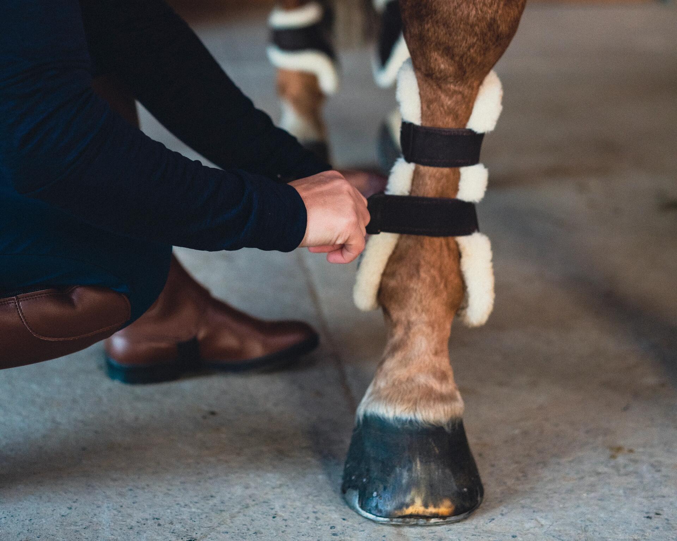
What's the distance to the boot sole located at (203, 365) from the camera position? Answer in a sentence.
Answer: The boot sole located at (203, 365) sits about 1.40m away.
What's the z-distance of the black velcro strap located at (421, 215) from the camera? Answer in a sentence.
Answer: Its depth is about 1.15m.
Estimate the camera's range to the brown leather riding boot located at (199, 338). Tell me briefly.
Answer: Approximately 1.37m.
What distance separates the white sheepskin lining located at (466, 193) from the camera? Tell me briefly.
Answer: 1.16m, roughly.
